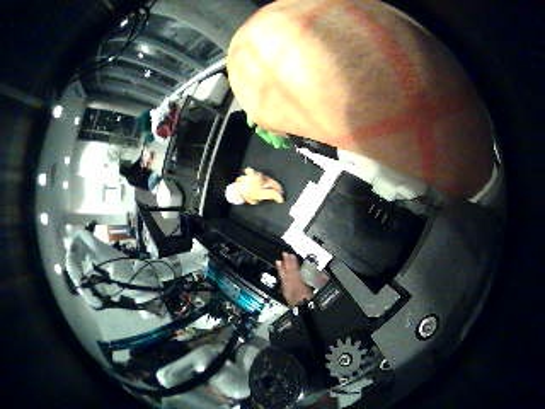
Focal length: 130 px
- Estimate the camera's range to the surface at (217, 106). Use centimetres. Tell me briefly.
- Somewhere near 170.0cm.
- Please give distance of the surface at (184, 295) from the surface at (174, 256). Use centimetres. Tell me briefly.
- Best guess: 25.2cm.
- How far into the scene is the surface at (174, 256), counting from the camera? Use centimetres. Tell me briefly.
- 46.6cm, roughly.
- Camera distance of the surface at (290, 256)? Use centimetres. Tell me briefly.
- Roughly 27.4cm from the viewpoint.
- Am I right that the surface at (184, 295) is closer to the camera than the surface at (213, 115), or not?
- yes
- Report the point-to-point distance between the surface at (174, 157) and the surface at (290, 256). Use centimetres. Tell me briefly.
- It comes to 309.9cm.
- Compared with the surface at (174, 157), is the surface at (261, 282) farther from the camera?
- no
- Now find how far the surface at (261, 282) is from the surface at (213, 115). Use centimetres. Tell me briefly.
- roughly 225.8cm
